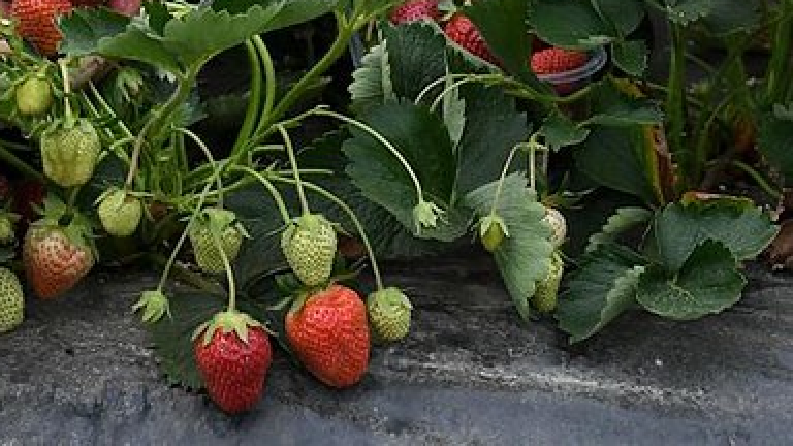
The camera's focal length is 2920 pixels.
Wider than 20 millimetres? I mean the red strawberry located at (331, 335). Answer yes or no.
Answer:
Yes
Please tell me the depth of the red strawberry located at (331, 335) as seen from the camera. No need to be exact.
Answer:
In camera coordinates, the red strawberry located at (331, 335) has a depth of 1096 millimetres.
